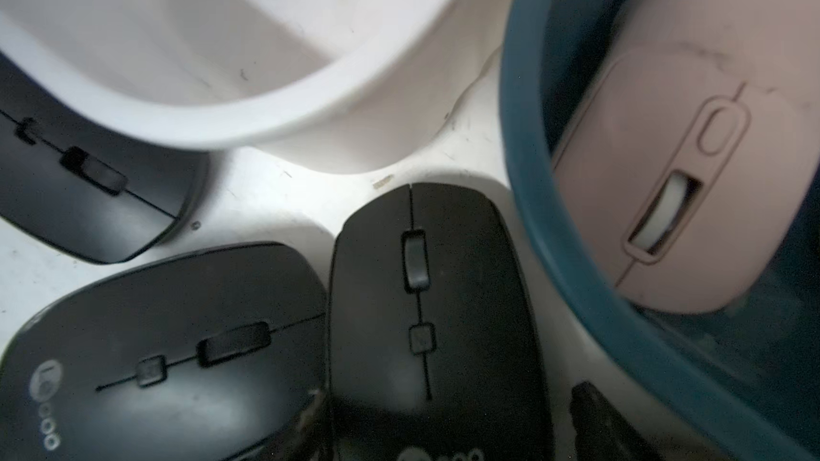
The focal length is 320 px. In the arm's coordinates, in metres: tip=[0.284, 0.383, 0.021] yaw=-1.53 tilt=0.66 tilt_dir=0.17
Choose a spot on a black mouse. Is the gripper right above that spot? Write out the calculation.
Black mouse: at (432, 330)
Going straight down, the gripper lands at: (458, 399)
Error right in the picture ~ -0.005 m
Error up in the picture ~ 0.021 m
Picture right, in the arm's axes = (cos(yaw), sin(yaw)) = (cos(-1.53), sin(-1.53)) = (0.041, -0.999)
Picture up, in the arm's axes = (-sin(yaw), cos(yaw)) = (0.999, 0.041)
Move = error right * picture right + error up * picture up = -0.005 * (0.041, -0.999) + 0.021 * (0.999, 0.041) = (0.021, 0.006) m
New position = tip + move = (0.284, 0.383) + (0.021, 0.006) = (0.305, 0.389) m
Distance to move = sqrt(0.021**2 + 0.006**2) = 0.022 m
Lined up (within 0.02 m)? 0.022 >= 0.02, so no
